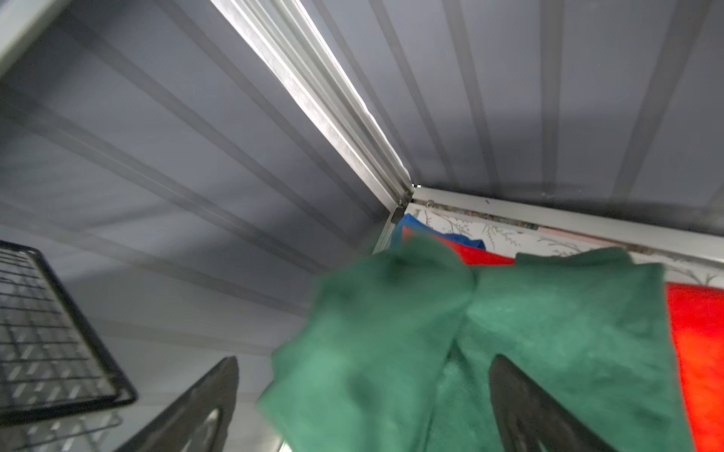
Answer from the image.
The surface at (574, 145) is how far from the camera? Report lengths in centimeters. ~22 centimeters
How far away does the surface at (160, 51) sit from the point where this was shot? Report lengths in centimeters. ~20 centimeters
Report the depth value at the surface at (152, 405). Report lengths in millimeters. ~246 millimeters
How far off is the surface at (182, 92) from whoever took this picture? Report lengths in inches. ~8 inches
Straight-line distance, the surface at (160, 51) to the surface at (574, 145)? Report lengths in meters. ~0.35 meters
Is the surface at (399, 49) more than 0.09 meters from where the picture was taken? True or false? True
